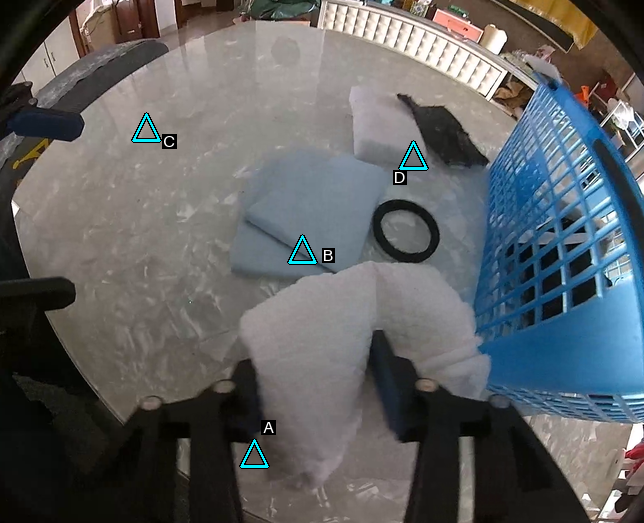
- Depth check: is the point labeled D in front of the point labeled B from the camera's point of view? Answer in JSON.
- {"result": false}
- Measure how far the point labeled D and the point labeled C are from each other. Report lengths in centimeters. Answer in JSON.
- {"result_cm": 22}
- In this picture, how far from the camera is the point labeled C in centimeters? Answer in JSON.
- {"result_cm": 16}
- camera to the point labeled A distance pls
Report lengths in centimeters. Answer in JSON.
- {"result_cm": 9}
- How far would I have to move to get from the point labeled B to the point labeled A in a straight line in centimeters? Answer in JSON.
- {"result_cm": 10}
